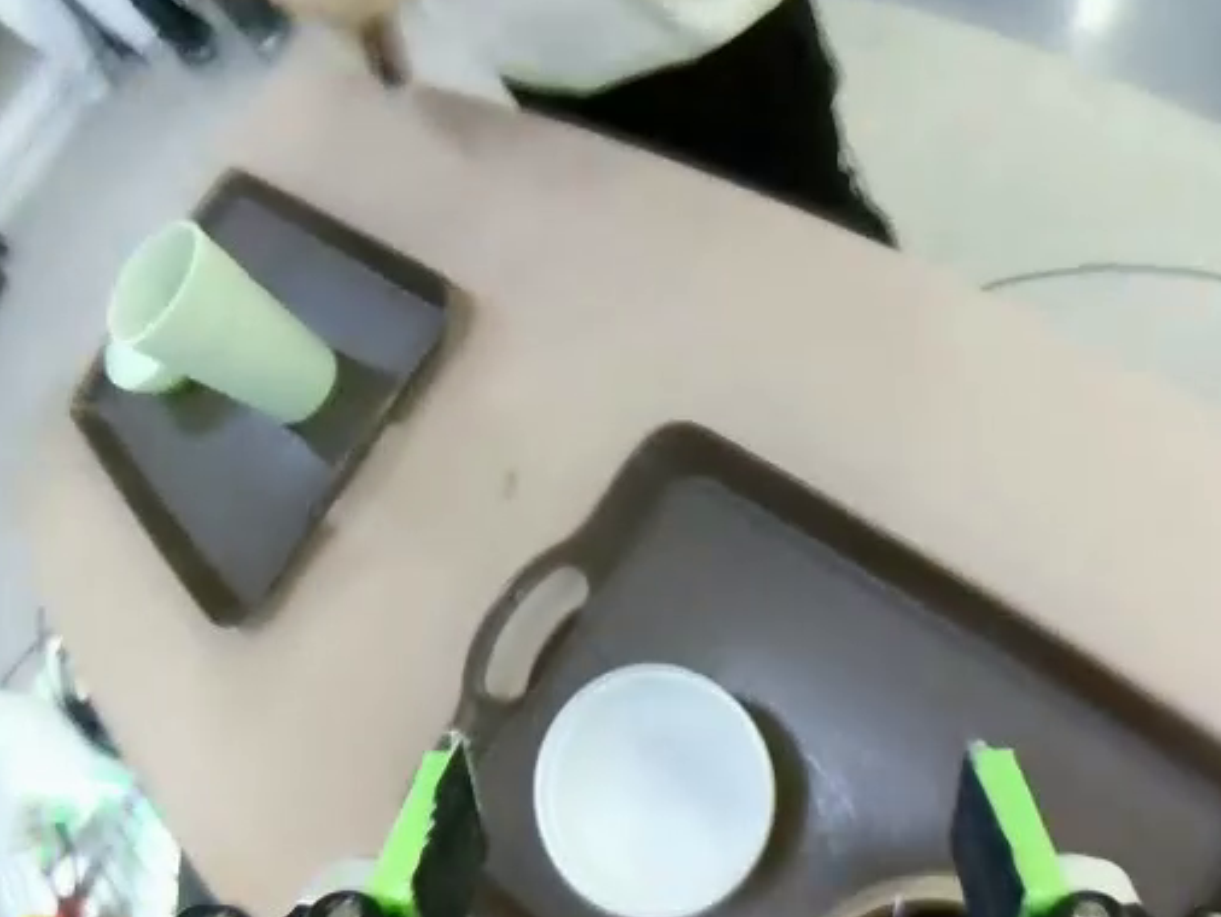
1. Estimate the real-world distance between the cup at column 187, row 307 and the white bowl at column 652, row 787. Roughly is fine. Don't use digits.
Three hundred seventy-nine millimetres.
2. need width of the white bowl at column 652, row 787
Roughly is fine. Don't use digits.
One hundred fifteen millimetres.
3. Estimate the distance between the camera and the white bowl at column 652, row 787. Roughly is fine. Don't use digits.
Four hundred nineteen millimetres.
